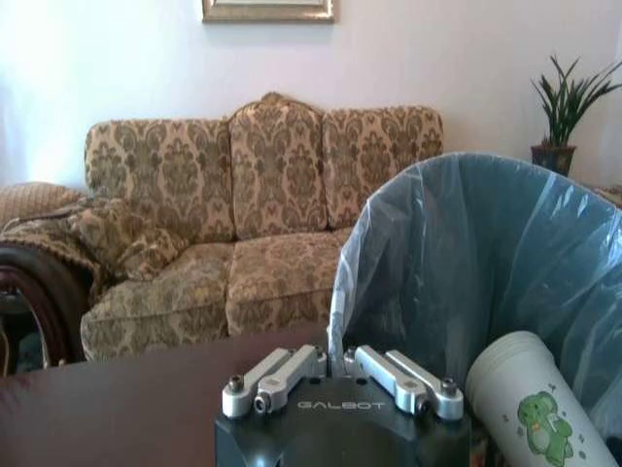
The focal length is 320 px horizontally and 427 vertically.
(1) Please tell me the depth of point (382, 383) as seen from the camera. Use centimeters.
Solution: 14.8
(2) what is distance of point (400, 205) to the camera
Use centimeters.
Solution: 21.7
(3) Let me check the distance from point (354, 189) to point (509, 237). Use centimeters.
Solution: 163.0
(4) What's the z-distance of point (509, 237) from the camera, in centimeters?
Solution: 24.0
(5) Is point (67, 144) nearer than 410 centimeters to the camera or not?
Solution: Yes.
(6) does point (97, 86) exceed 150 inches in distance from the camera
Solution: No.
